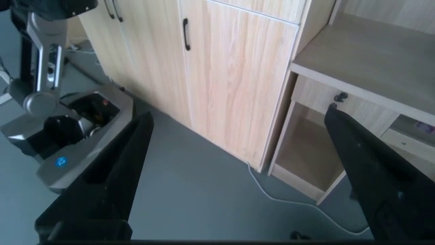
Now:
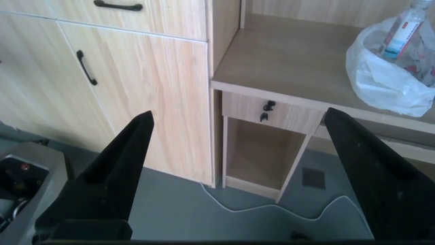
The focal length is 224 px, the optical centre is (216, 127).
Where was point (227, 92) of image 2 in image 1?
[302, 77]
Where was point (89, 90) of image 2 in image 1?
[181, 54]
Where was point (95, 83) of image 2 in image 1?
[188, 49]
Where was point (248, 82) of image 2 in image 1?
[326, 70]
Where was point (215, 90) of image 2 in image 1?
[292, 73]
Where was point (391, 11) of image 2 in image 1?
out of view
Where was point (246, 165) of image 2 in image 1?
[296, 159]
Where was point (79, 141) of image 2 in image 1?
[156, 100]
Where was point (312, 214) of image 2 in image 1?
[354, 228]
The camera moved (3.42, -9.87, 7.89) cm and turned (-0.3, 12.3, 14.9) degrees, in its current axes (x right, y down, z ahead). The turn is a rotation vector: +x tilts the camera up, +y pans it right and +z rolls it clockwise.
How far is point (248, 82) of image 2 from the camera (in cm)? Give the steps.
Match in image 1: (326, 70)
Lens distortion: small
With the camera's turn undone = (326, 70) rotated by (0.3, -12.3, -14.9) degrees = (255, 54)
Disparity in y = 54 - 82 = -28 px
Pixels from centre = 54 - 127 = -73 px
Depth = (focal length * move down - pixels from centre * move ahead) / disparity = (224 * (-9.87) - (-73) * 7.89) / (-28) = (-2210.88 - (-575.97)) / (-28) = -1634.91 / (-28) = 58.4 cm
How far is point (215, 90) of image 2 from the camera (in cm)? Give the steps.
Match in image 1: (292, 73)
Lens distortion: small
With the camera's turn undone = (292, 73) rotated by (0.3, -12.3, -14.9) degrees = (226, 63)
Disparity in y = 63 - 90 = -27 px
Pixels from centre = 63 - 127 = -64 px
Depth = (focal length * move down - pixels from centre * move ahead) / disparity = (224 * (-9.87) - (-64) * 7.89) / (-27) = (-2210.88 - (-504.96)) / (-27) = -1705.92 / (-27) = 63.2 cm
